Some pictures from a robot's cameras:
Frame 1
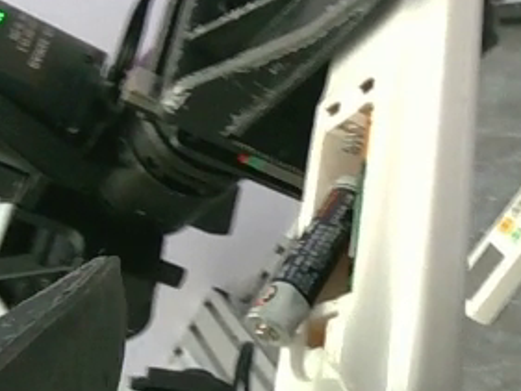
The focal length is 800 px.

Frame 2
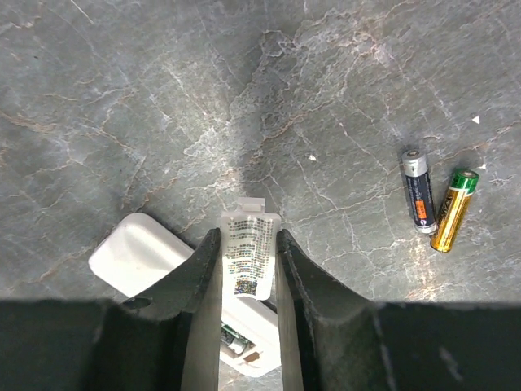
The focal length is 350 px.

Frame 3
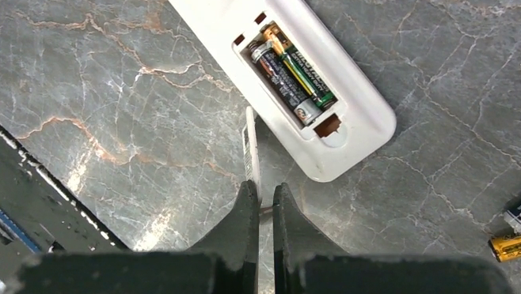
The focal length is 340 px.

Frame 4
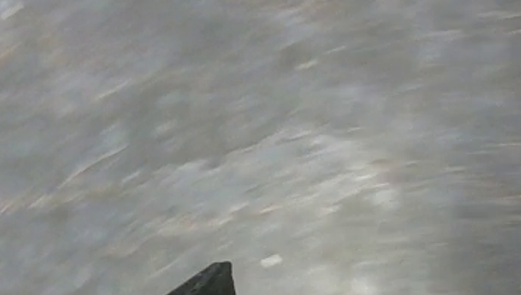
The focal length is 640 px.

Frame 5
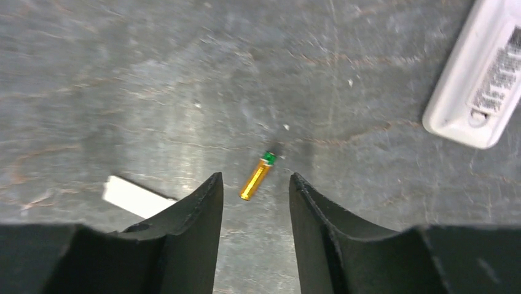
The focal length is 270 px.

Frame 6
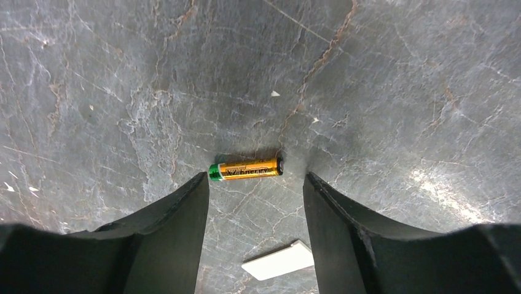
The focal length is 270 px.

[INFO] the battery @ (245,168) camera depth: 15.1 cm
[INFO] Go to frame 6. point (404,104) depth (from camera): 11.9 cm
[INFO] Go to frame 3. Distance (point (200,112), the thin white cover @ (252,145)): 5.3 cm
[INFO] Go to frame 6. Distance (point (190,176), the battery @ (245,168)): 4.3 cm
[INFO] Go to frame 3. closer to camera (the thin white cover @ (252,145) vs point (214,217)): The thin white cover @ (252,145)
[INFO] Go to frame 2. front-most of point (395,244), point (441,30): Point (441,30)
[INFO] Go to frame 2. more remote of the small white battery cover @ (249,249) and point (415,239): Point (415,239)
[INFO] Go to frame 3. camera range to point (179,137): 20.2 cm
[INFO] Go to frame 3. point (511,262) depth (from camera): 15.2 cm
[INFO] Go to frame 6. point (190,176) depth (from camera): 17.2 cm
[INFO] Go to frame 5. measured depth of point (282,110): 20.5 cm
